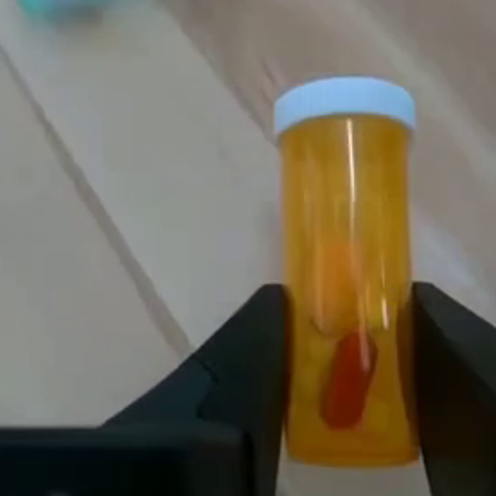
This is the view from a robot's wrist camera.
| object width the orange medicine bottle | 2.1cm |
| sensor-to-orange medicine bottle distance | 9.2cm |
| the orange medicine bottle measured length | 6.2cm |
